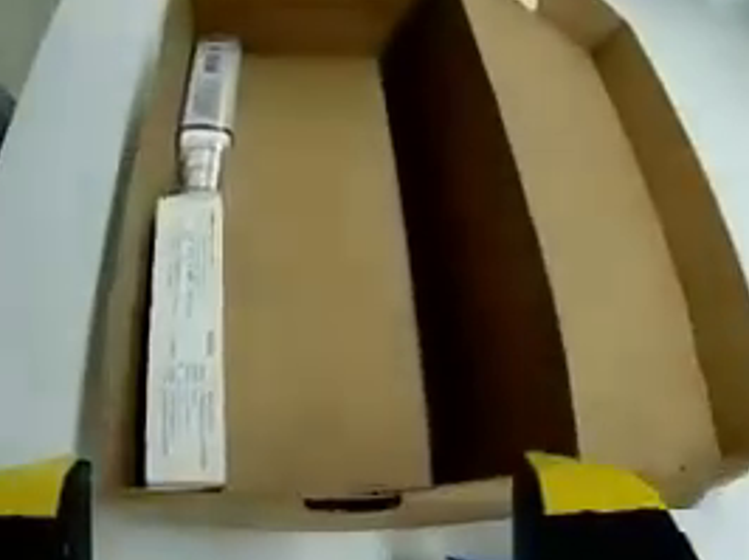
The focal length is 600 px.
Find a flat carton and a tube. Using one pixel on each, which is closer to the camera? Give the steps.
Flat carton: pixel (187, 336), depth ≈ 20.9 cm
Tube: pixel (206, 105), depth ≈ 32.0 cm
Compare the depths: 20.9 < 32.0
Answer: flat carton
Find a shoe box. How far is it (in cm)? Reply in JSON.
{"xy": [412, 246], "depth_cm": 30.9}
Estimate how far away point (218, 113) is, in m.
0.318
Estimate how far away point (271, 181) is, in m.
0.327
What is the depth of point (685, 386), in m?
0.240
